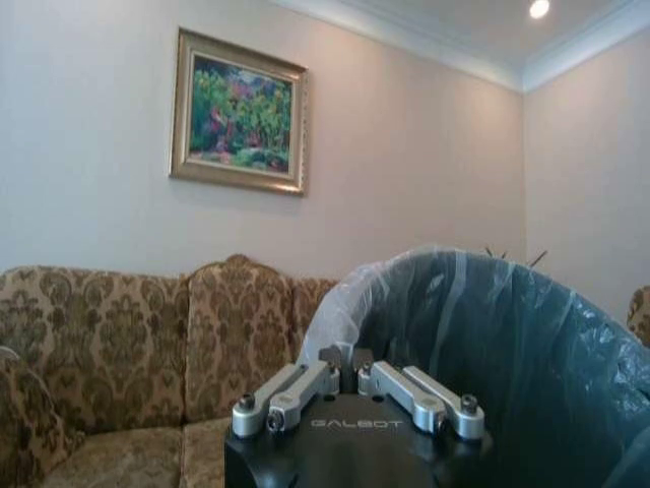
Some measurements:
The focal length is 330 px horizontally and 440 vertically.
Question: 1 m: is the framed painting at (240, 114) farther than that from the camera?
1: Yes 2: No
Answer: 1: Yes

Question: I need to know if the spot at pixel (5, 171) is closer than 1 m to the camera.
1: Yes 2: No
Answer: 2: No

Question: Out of the spot at pixel (398, 54) and the spot at pixel (187, 207), which is closer in?
1: the spot at pixel (187, 207) 2: the spot at pixel (398, 54)
Answer: 1: the spot at pixel (187, 207)

Question: What is the distance between the camera and the spot at pixel (100, 100)?
1: 1.04 m 2: 1.71 m
Answer: 2: 1.71 m

Question: Which object has the greater depth, the spot at pixel (219, 130) or the spot at pixel (179, 381)?
1: the spot at pixel (179, 381) 2: the spot at pixel (219, 130)
Answer: 2: the spot at pixel (219, 130)

Question: How far does the camera sit from the spot at pixel (611, 197)?
1: 2.42 m 2: 1.26 m 3: 0.35 m 4: 0.66 m
Answer: 1: 2.42 m

